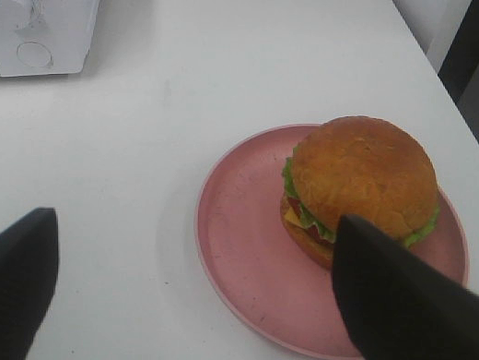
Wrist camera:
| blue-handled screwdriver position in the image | not visible |
| pink plate position in the image | (x=247, y=242) |
